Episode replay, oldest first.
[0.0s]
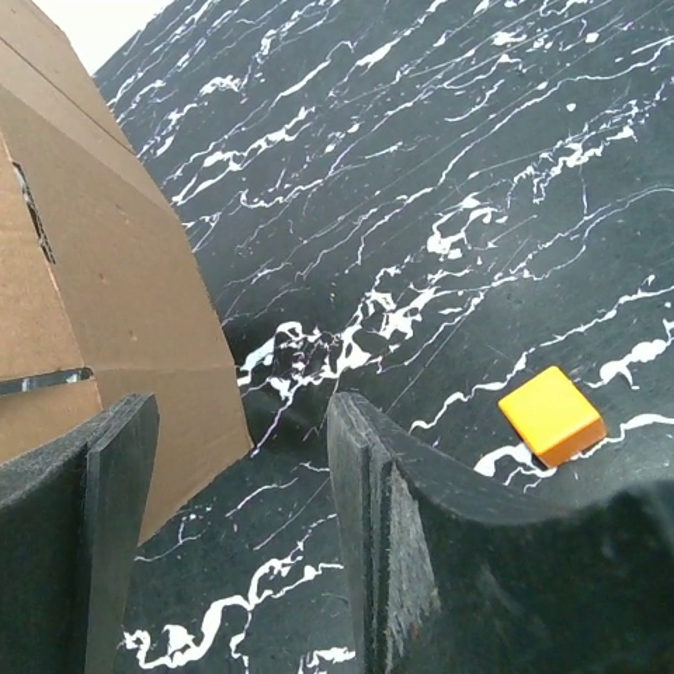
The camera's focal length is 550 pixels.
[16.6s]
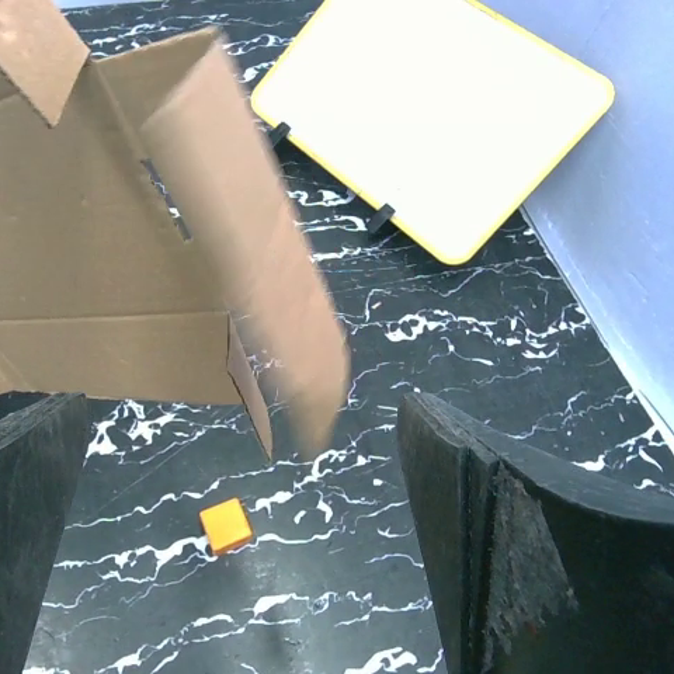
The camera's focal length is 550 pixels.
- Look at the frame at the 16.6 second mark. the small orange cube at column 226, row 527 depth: 381 mm
